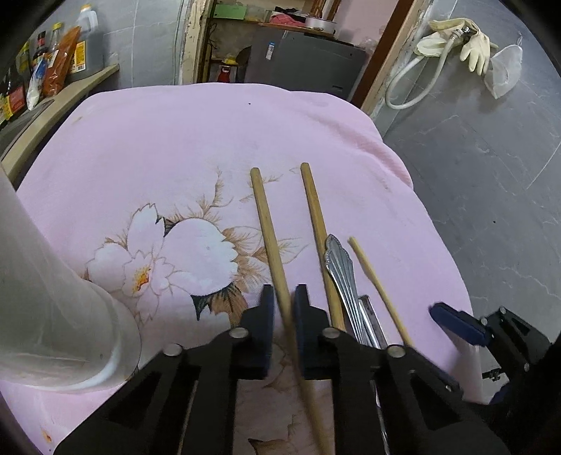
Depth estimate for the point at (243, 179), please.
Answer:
about 162 millimeters
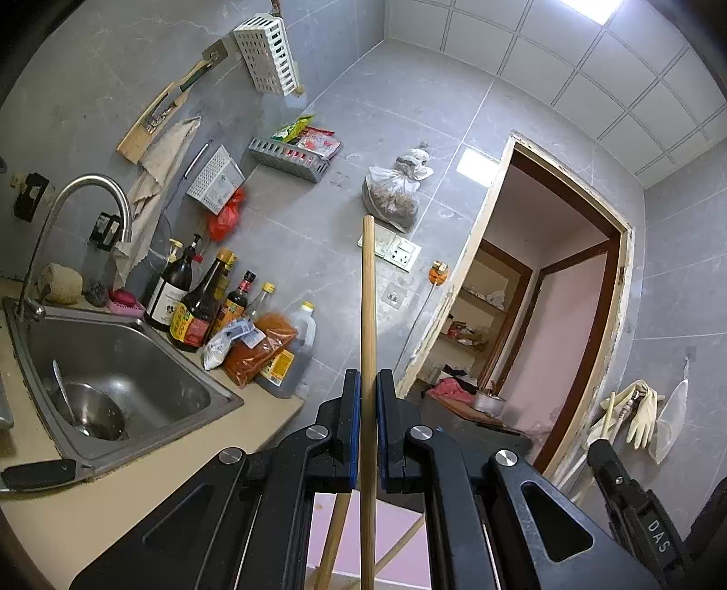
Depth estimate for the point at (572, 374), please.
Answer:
about 1074 millimeters
